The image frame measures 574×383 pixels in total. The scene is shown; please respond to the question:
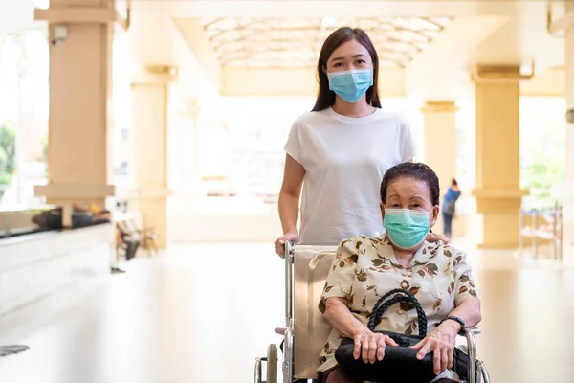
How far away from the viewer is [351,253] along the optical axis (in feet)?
8.65

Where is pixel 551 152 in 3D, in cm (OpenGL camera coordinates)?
(1298, 190, -3997)

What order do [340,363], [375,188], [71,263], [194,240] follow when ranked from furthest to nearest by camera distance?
[194,240], [71,263], [375,188], [340,363]

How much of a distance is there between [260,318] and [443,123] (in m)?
17.3

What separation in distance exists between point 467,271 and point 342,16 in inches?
411

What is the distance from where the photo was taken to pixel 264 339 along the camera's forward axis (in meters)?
6.22

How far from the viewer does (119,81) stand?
1991 cm

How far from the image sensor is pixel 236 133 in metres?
38.2

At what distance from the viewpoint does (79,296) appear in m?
9.39

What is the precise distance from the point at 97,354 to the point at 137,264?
839 cm

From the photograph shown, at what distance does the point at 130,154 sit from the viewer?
18.9 m

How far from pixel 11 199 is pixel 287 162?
1742 centimetres

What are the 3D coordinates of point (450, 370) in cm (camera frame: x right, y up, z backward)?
(49, -54, -245)

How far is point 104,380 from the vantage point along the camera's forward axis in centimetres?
484

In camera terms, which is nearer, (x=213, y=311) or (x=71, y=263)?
(x=213, y=311)

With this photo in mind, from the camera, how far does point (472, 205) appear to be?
19.1 meters

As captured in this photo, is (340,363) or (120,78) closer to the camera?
(340,363)

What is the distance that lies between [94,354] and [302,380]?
10.6ft

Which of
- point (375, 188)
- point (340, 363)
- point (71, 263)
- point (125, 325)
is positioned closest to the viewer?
point (340, 363)

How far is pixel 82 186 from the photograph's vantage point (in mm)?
11289

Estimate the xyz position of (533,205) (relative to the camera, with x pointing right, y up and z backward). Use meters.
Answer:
(7.24, -0.41, -23.92)

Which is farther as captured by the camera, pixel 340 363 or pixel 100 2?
pixel 100 2

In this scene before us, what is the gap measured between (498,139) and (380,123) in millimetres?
16109
